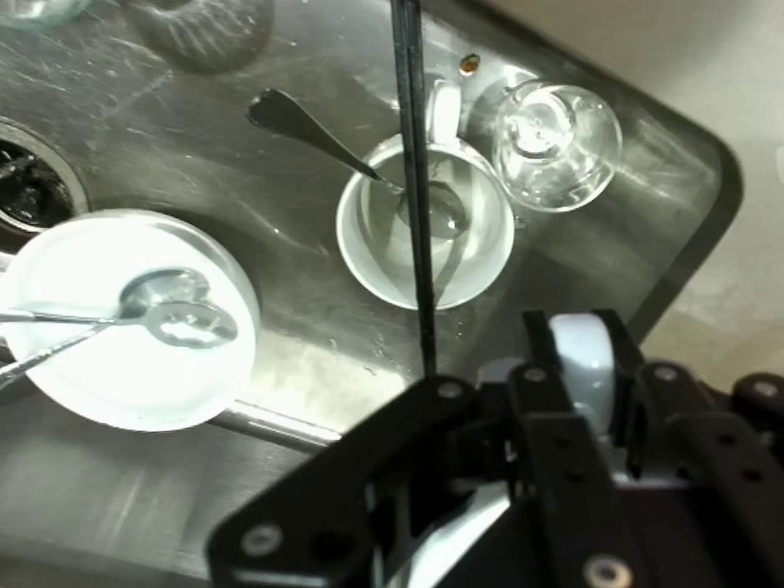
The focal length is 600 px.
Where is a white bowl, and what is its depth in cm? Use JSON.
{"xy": [137, 385], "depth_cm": 44.6}
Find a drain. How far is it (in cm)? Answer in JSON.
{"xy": [11, 193], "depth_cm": 43.8}
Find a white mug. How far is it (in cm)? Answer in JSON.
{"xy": [373, 235], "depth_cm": 40.0}
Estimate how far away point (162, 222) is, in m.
0.40
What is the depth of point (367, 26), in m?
0.39
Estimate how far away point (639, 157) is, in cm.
41.6
